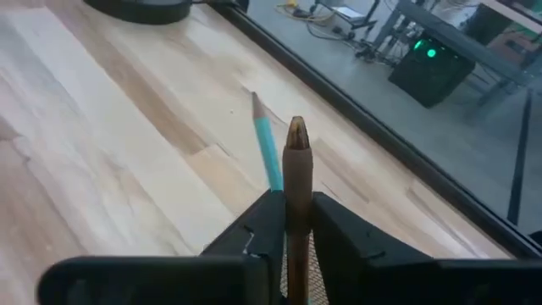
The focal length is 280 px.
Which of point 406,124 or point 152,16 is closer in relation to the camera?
point 152,16

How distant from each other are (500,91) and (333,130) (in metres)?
3.534

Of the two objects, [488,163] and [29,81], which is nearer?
[29,81]

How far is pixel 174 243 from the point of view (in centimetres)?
20.4

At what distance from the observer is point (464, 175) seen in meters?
1.982

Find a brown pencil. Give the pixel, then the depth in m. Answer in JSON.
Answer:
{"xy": [295, 161], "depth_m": 0.093}

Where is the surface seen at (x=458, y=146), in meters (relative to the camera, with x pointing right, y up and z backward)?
(1.529, 0.056, -2.236)

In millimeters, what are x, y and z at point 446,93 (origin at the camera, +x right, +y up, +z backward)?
(1582, 545, -2471)

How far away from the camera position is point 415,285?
4.2 centimetres

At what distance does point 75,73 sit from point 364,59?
2.865 m

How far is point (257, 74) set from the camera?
0.382 m

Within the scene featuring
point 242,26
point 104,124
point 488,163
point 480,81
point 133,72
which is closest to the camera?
point 104,124

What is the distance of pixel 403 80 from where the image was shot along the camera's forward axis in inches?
103.23

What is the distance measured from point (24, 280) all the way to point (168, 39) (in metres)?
0.306

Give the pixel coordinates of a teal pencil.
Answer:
(269, 148)

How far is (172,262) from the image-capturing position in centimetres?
3.5

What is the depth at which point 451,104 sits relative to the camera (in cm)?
270.4

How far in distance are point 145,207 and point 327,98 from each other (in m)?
0.281

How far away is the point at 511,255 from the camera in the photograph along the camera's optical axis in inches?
12.55
